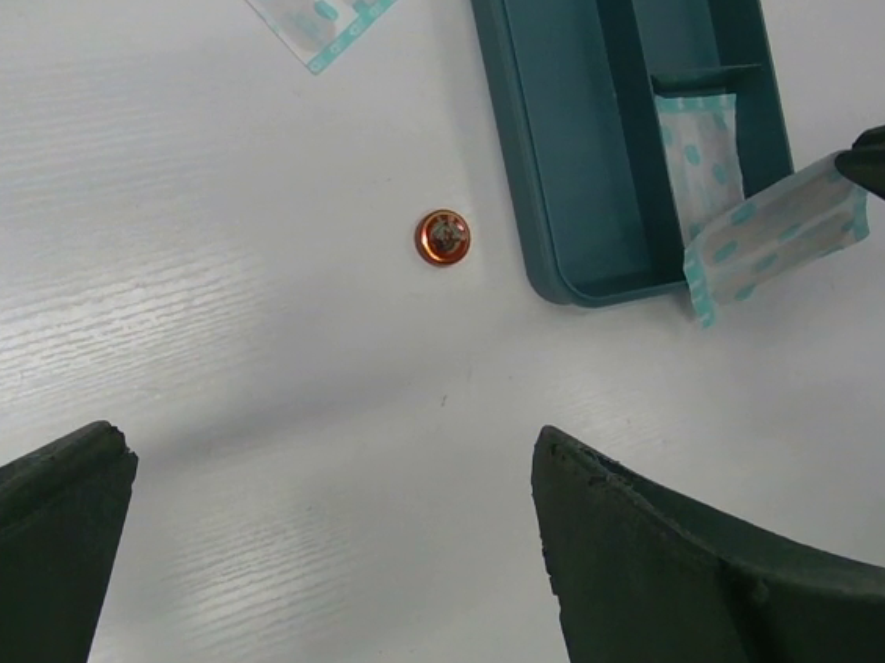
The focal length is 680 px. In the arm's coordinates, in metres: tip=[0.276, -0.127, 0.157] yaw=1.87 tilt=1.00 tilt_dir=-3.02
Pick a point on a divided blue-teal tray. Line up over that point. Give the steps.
Divided blue-teal tray: at (600, 41)
Spot straight below the gripper: (246, 425)
Offset right in the image: about 0.180 m
Offset up in the image: about 0.202 m
Image right, in the arm's axes = (cos(yaw), sin(yaw)) = (cos(1.87), sin(1.87)) = (-0.295, 0.956)
Image up, in the arm's axes = (-sin(yaw), cos(yaw)) = (-0.956, -0.295)
Move = offset right * image right + offset up * image up = 0.180 * (-0.295, 0.956) + 0.202 * (-0.956, -0.295) = (-0.246, 0.112) m
Target = tip + move = (0.276, -0.127) + (-0.246, 0.112) = (0.030, -0.015) m
Distance to move = sqrt((-0.246)^2 + 0.112^2) = 0.270 m
Already lined up (within 0.02 m)? 0.270 >= 0.02, so no
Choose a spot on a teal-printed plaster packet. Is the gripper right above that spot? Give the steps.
Teal-printed plaster packet: at (318, 10)
Spot straight below the gripper: (246, 425)
Offset right in the image: about 0.029 m
Offset up in the image: about 0.191 m
Image right, in the arm's axes = (cos(yaw), sin(yaw)) = (cos(1.87), sin(1.87)) = (-0.295, 0.956)
Image up, in the arm's axes = (-sin(yaw), cos(yaw)) = (-0.956, -0.295)
Move = offset right * image right + offset up * image up = 0.029 * (-0.295, 0.956) + 0.191 * (-0.956, -0.295) = (-0.191, -0.029) m
Target = tip + move = (0.276, -0.127) + (-0.191, -0.029) = (0.085, -0.156) m
Distance to move = sqrt((-0.191)^2 + (-0.029)^2) = 0.193 m
Lined up (within 0.02 m)? 0.193 >= 0.02, so no
